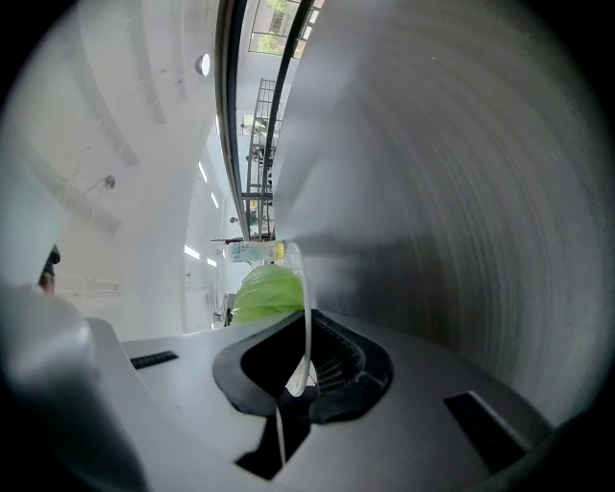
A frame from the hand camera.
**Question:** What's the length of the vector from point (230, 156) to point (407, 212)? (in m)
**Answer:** It comes to 0.931 meters.

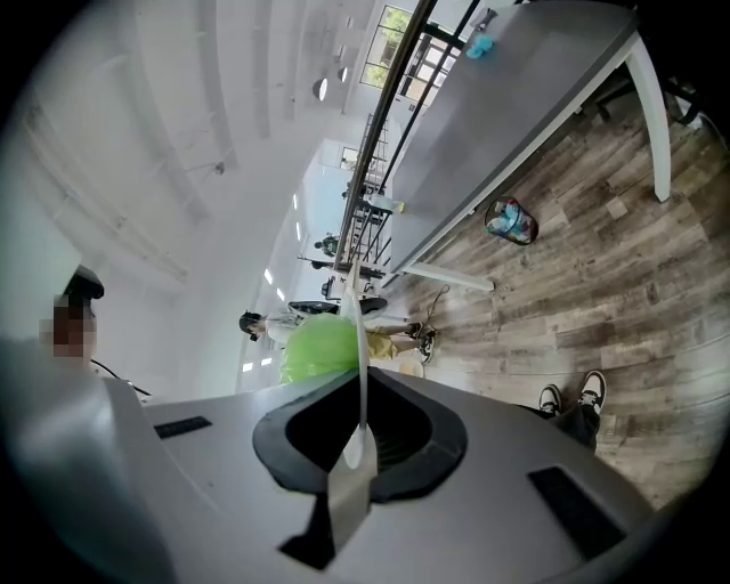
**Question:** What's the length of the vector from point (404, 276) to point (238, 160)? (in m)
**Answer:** It comes to 4.357 meters.

